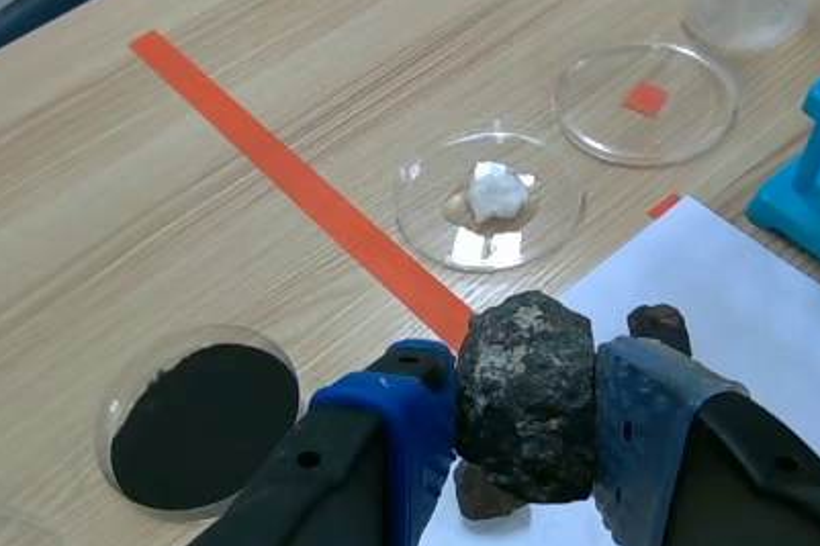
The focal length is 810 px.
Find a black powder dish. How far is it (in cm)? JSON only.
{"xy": [205, 414], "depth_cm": 34.3}
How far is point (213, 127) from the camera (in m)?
0.443
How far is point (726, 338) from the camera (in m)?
0.339
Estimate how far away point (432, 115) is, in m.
0.431
